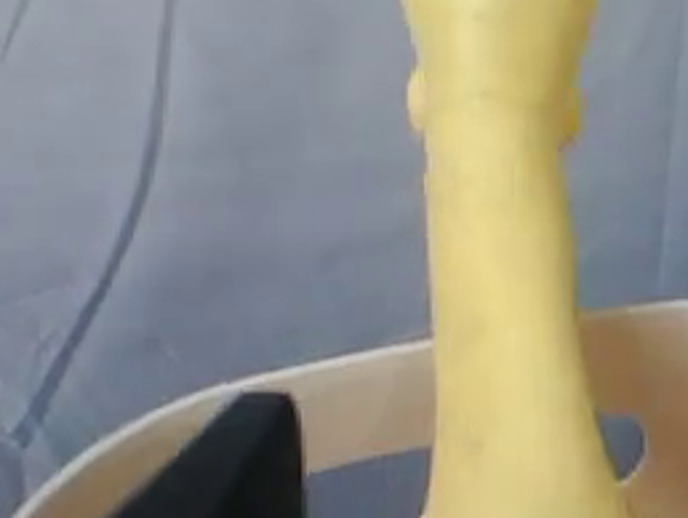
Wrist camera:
1. how far away is pixel (60,367) from the camera in this shot
I need it in cm. Number only.
49.4
2. Guess how far pixel (366,169) is from the lens. I need it in cm. Number only.
44.2
3. Roughly how far is pixel (662,6) from pixel (212,209) in the actual scene, in cm? Number only.
16.3
4. which is deeper pixel (308,62) or pixel (366,263)
pixel (366,263)
5. Give me the depth of pixel (662,6). I need it in cm. Number only.
41.3
6. what's the real distance pixel (60,367) to pixel (254,209)
I need it in cm. Number only.
10.0
